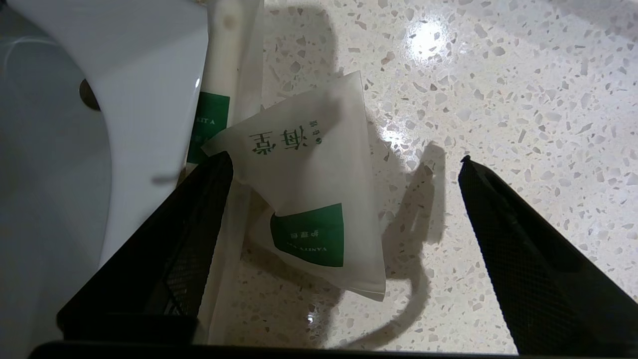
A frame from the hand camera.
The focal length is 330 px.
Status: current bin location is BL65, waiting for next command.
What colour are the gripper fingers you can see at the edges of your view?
The gripper fingers are black.
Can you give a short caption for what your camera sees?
Paper packets beside a sink
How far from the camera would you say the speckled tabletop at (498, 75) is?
14.3 centimeters.
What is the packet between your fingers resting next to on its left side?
It is next to a long, narrow packet by the rim of the sink.
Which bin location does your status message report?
BL65
